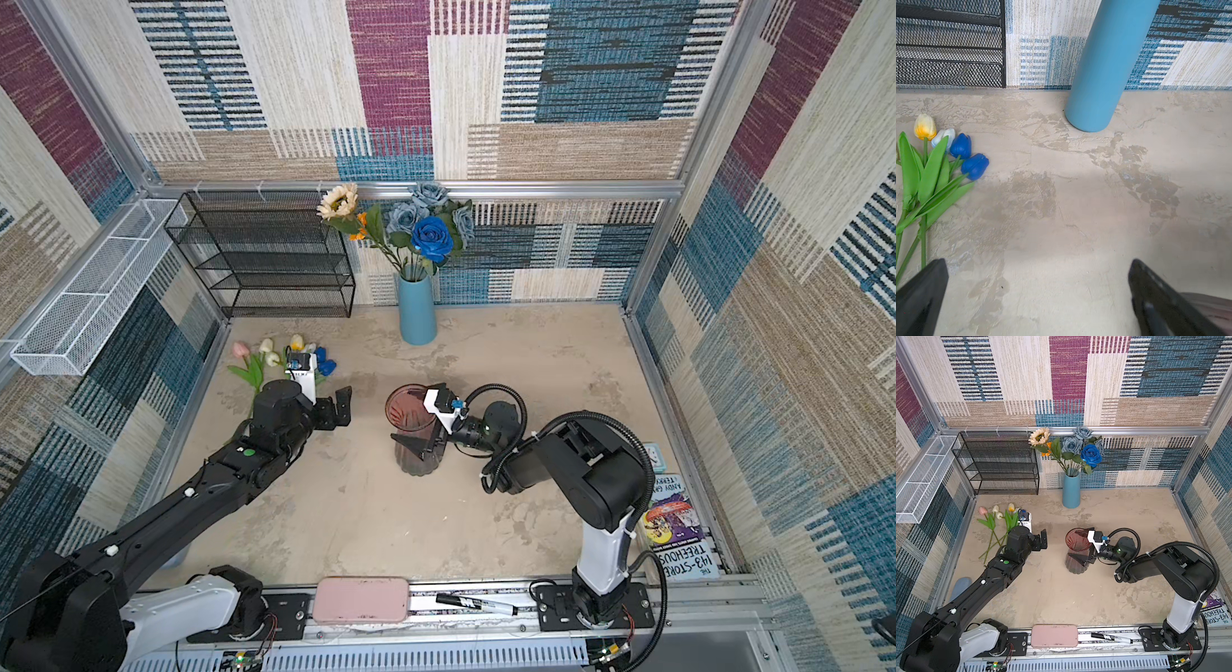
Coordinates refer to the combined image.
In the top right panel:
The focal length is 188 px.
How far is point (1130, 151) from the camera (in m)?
0.38
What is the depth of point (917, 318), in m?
0.07
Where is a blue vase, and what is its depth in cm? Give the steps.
Pixel: (1105, 73)
Edge pixels: (1082, 50), (1131, 70)
Span in pixels = √((1131 − 1082)² + (70 − 50)²) = 53 px
Physical span ≈ 8.5 cm
Depth = focal length × physical span / span in pixels = 188 × 8.5 / 53 = 30.2 cm
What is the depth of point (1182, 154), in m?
0.39
